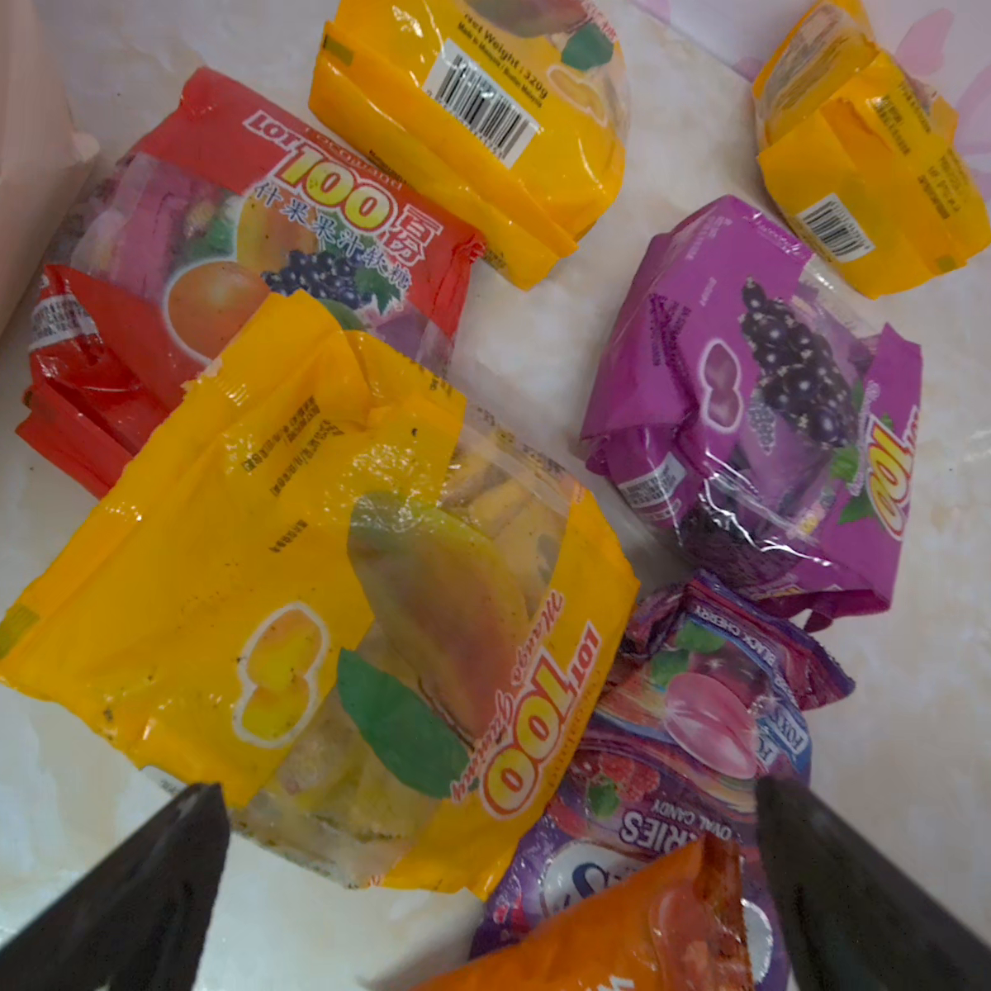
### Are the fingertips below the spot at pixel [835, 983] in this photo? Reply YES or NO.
NO

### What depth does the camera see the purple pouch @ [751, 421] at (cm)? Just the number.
23.6

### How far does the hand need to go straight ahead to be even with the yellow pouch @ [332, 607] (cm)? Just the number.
6.7

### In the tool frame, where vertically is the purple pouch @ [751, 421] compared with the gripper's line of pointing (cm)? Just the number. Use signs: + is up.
0.8

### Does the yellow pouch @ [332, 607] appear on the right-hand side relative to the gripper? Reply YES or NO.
NO

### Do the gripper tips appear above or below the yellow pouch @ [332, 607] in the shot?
below

